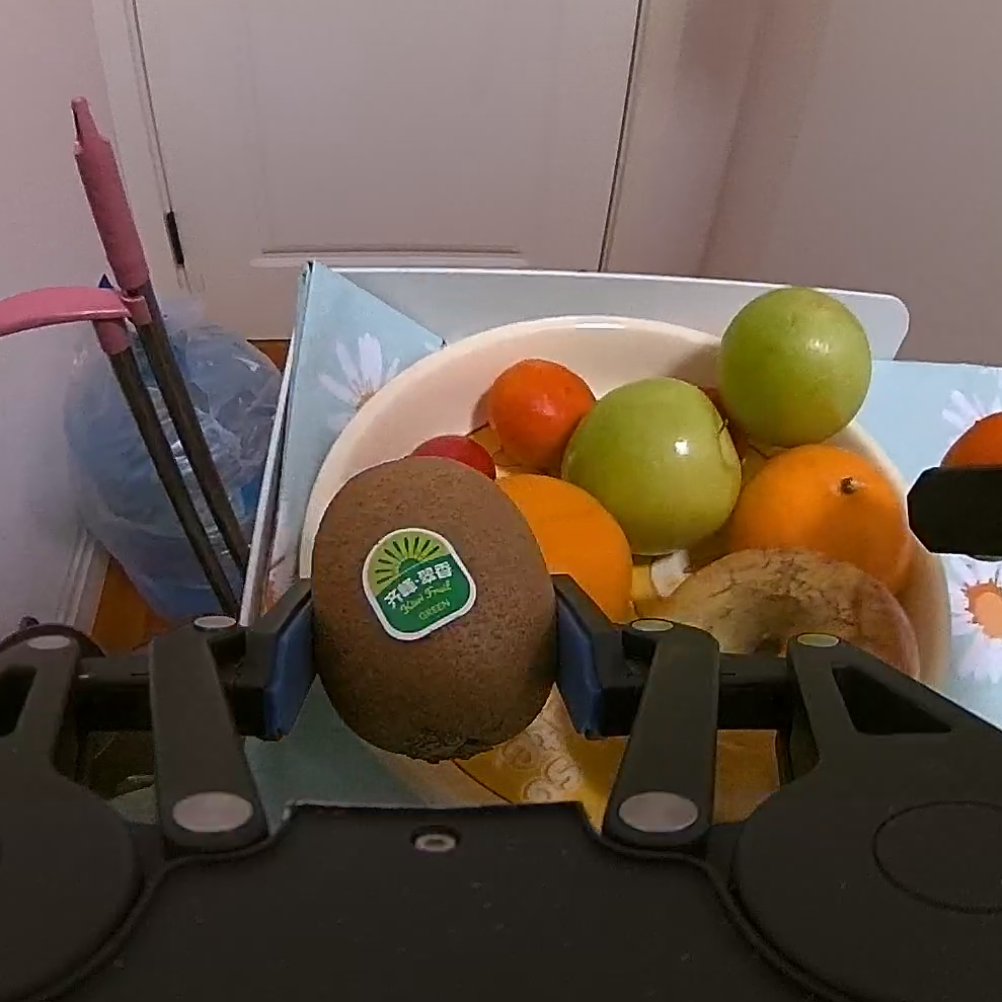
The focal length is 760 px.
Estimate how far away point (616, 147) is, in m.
1.165
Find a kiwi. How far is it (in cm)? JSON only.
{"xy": [432, 609], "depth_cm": 12.6}
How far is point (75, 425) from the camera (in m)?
0.866
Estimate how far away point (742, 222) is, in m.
1.141
